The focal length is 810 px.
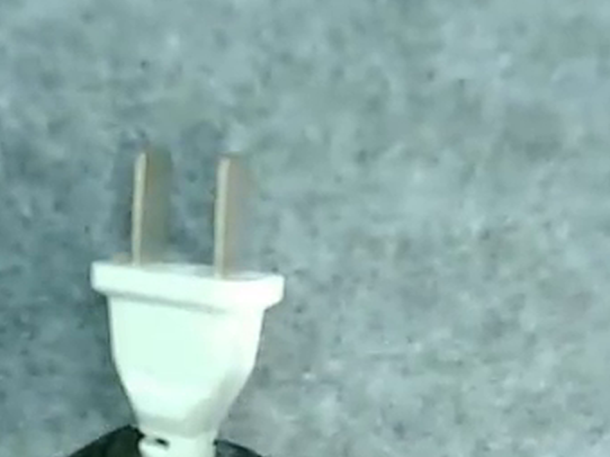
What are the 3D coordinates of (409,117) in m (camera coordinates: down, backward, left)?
(-0.014, -0.109, -0.013)

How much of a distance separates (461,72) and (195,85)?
0.034m

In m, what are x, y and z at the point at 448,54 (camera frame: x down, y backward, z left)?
(-0.022, -0.107, -0.018)

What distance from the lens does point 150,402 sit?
0.108 metres

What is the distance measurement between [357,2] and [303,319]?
4.3 centimetres

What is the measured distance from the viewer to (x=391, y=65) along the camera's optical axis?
10.7cm

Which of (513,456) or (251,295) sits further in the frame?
(513,456)

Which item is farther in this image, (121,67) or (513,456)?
(513,456)

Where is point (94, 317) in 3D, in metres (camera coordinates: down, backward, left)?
(0.013, -0.114, 0.030)

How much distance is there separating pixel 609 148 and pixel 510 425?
4.3 centimetres

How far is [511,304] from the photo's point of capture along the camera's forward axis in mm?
117

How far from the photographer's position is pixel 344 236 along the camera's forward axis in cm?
11.3

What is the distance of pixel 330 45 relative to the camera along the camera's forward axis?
0.347 ft

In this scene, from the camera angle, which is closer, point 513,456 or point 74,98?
point 74,98

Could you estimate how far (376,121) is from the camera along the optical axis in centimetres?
10.9

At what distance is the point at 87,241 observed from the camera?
0.364 feet

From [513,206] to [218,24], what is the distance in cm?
4.6

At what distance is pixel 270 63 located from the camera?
4.17 inches

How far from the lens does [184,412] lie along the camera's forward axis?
10.7cm

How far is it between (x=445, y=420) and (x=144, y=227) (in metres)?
0.054

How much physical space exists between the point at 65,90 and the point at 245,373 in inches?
1.74
